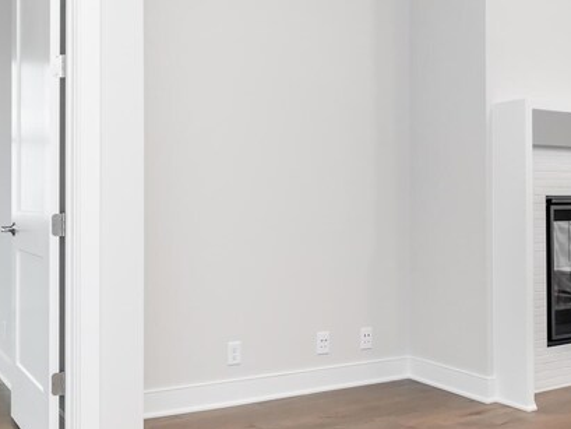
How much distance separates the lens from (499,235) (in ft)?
11.6

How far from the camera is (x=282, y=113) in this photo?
3674 millimetres

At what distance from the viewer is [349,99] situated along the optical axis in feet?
12.7

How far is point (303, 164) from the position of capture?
3740 millimetres

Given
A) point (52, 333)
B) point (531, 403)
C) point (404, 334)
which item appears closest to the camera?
point (52, 333)

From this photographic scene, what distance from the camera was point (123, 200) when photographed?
2.59 metres

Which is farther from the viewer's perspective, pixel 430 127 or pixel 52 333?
pixel 430 127

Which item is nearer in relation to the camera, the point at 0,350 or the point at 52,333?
the point at 52,333

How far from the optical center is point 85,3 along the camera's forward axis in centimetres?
251

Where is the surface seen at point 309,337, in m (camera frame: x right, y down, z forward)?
(0.12, 0.64, 3.75)

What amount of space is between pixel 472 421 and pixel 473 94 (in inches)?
62.3

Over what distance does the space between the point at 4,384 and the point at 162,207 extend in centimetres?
146

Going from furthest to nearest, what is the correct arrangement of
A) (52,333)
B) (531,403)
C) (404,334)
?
1. (404,334)
2. (531,403)
3. (52,333)

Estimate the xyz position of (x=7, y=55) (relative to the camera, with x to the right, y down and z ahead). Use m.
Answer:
(-1.52, -0.87, 3.92)

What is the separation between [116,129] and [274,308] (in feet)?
4.67

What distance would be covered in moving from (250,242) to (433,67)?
1.38 meters

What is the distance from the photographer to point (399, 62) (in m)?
4.05

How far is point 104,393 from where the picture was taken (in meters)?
2.55

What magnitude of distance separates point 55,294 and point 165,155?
1.00 metres

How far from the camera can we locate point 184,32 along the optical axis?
11.1 ft

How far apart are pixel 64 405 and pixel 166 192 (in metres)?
1.13

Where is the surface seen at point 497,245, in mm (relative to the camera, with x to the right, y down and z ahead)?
(1036, 150, 3535)
